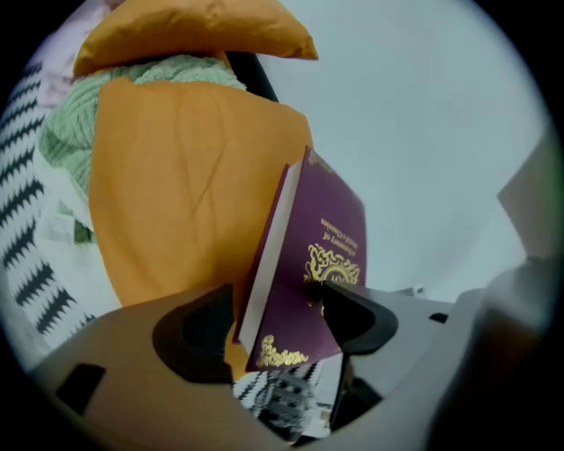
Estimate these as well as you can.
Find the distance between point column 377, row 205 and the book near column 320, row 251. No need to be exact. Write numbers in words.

thirty-five centimetres

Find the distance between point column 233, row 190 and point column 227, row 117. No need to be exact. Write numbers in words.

nine centimetres

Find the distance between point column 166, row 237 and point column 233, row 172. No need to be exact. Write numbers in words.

nine centimetres

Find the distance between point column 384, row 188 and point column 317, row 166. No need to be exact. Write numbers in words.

thirty-four centimetres

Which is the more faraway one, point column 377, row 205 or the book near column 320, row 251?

point column 377, row 205

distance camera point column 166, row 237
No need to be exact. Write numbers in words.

ten centimetres

